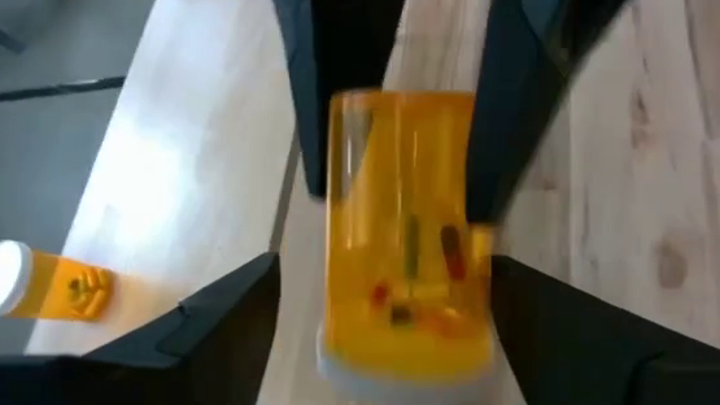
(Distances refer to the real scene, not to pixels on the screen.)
distance from the spot at [341, 326] to the spot at [388, 323]: 0.4 in.
the spot at [388, 323] z distance from camera: 3.9 in.
measured depth of the spot at [231, 161]: 11.4 in.
lens-to-spot at [0, 147] distance: 90.8 in.
the spot at [48, 85] depth: 92.1 in.
